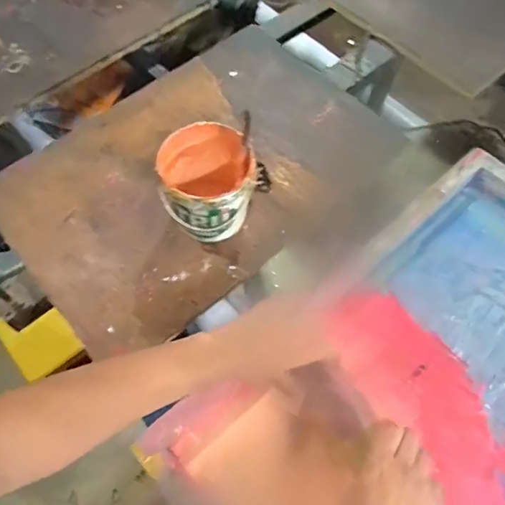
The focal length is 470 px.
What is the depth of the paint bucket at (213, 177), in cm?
66.5
